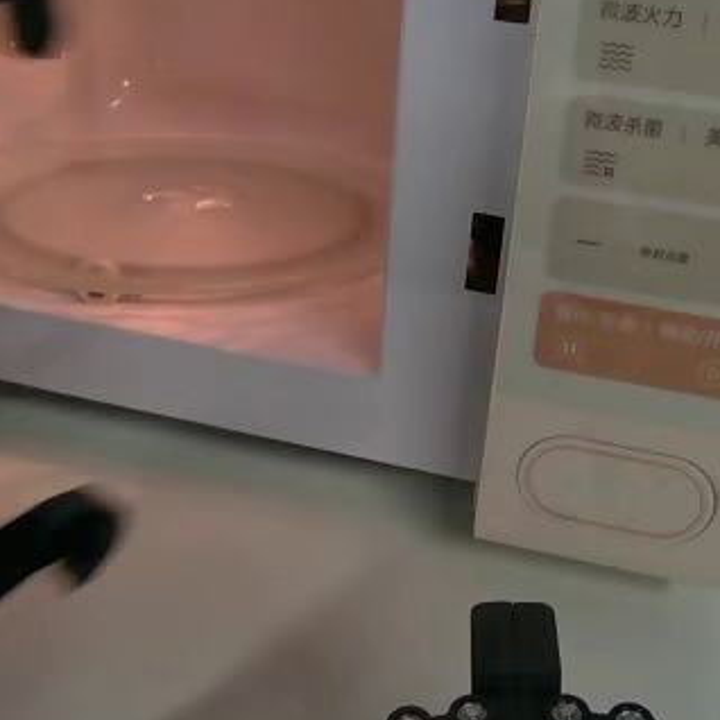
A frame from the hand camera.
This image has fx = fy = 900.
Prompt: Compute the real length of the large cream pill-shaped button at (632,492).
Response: about 58 millimeters

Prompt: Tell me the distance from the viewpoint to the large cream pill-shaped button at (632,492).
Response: about 262 millimeters

